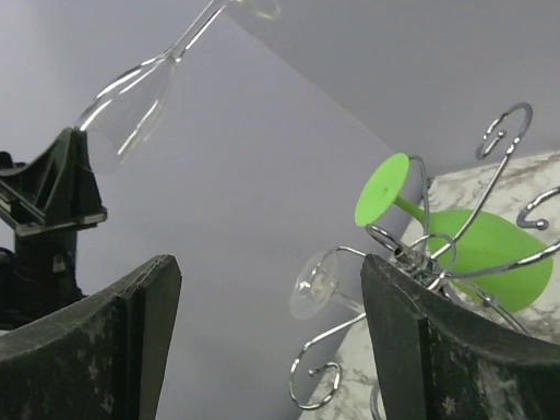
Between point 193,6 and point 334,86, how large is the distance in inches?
13.36

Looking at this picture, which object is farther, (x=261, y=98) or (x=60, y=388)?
(x=261, y=98)

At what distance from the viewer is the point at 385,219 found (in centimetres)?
100.6

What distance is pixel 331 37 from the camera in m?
0.79

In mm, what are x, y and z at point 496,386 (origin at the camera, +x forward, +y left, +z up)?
(53, -27, -22)

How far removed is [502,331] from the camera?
0.08m

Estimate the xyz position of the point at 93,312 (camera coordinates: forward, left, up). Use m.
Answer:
(0.092, 0.040, -0.022)

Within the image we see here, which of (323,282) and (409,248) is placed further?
(323,282)

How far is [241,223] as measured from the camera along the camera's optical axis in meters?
0.89

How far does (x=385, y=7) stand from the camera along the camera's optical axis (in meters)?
0.66

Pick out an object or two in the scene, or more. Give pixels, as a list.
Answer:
- rack (456, 239)

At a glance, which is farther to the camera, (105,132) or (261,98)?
(261,98)

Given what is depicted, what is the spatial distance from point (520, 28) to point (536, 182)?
0.28 meters

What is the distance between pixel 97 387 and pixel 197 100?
2.753ft

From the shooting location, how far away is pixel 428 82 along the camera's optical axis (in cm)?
75.3

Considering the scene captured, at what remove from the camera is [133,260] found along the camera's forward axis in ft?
2.66

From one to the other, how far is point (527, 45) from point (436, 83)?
0.588 feet

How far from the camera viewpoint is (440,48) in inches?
26.31
